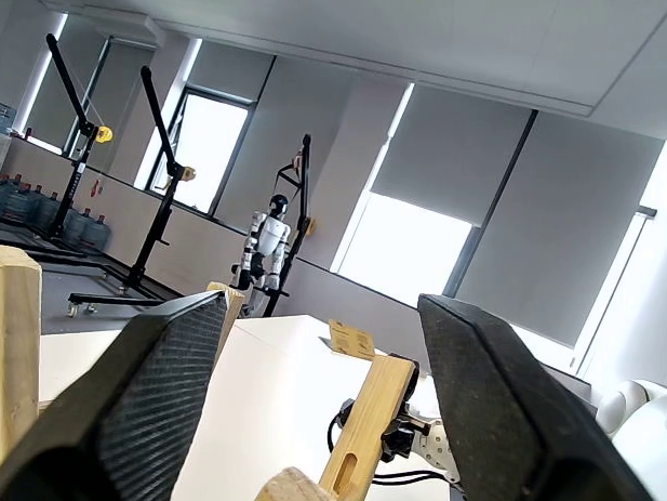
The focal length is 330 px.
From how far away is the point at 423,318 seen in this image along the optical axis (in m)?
0.099

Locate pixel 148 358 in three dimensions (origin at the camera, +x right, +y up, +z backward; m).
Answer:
(-0.034, -0.020, -0.059)

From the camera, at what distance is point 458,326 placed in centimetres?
7.3

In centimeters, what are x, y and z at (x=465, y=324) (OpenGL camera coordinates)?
(2.9, -1.6, -7.1)

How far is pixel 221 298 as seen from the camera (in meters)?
0.097

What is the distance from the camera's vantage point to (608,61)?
191.3cm

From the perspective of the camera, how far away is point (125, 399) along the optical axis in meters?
0.052

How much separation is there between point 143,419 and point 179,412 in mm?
15

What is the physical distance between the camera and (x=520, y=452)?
5.1 centimetres

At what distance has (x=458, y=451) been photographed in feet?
0.237

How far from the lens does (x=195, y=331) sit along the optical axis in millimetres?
78

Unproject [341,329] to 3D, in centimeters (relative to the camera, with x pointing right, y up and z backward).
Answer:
(2.8, -29.8, -121.1)

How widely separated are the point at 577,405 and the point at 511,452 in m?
0.014

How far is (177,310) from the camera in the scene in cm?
7.2

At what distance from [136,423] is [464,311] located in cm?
7.0

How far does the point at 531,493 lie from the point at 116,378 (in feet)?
0.225
